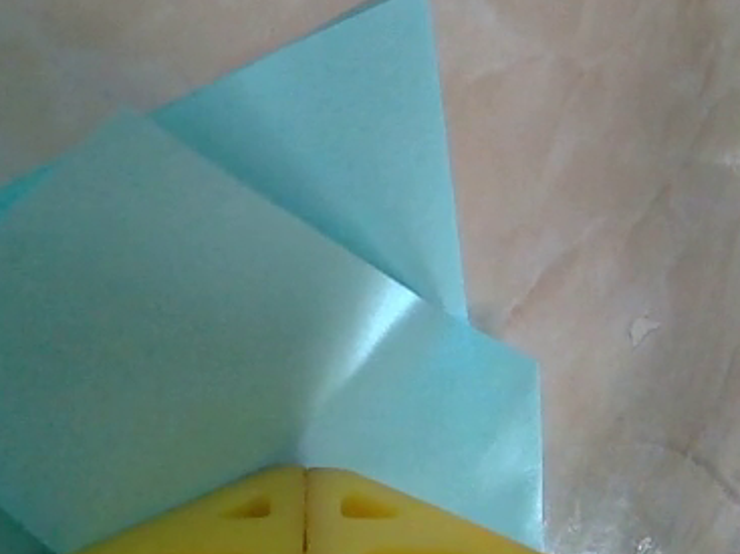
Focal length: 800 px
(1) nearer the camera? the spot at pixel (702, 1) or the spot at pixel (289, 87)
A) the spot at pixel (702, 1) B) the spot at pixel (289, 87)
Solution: B) the spot at pixel (289, 87)
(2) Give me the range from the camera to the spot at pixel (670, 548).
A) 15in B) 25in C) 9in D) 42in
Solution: C) 9in
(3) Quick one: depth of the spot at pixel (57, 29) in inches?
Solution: 2in.
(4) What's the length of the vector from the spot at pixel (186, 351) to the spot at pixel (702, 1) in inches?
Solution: 5in.
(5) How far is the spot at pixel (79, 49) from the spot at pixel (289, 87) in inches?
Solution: 1in.
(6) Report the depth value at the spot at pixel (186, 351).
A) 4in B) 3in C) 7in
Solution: B) 3in
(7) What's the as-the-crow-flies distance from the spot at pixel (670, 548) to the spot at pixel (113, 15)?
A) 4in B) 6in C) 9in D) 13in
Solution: C) 9in
